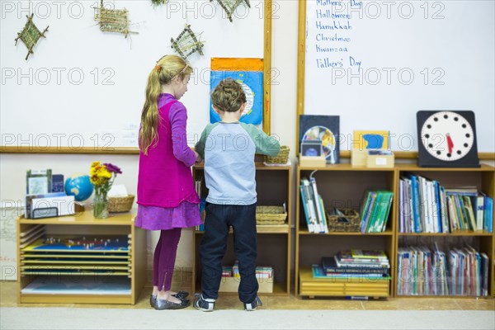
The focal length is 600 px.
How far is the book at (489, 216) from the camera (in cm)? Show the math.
Edges: (488, 196), (488, 232)
Actual size ≈ 19.6 cm
Size in pixels = 232 - 196 = 36 px
Depth = focal length * actual size / size in pixels = 600 * 19.6 / 36 = 326.7 cm
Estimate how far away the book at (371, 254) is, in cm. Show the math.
Edges: (350, 253), (386, 255)
Actual size ≈ 20.3 cm
Size in pixels = sqrt((386 - 350)^2 + (255 - 253)^2) = 36 px
Depth = focal length * actual size / size in pixels = 600 * 20.3 / 36 = 338.3 cm
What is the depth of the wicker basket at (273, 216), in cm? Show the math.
Edges: (255, 215), (287, 215)
Actual size ≈ 17.0 cm
Size in pixels = 287 - 255 = 32 px
Depth = focal length * actual size / size in pixels = 600 * 17.0 / 32 = 318.8 cm
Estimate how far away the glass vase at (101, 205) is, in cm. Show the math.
Edges: (100, 196), (100, 218)
Actual size ≈ 11.8 cm
Size in pixels = 218 - 196 = 22 px
Depth = focal length * actual size / size in pixels = 600 * 11.8 / 22 = 321.8 cm
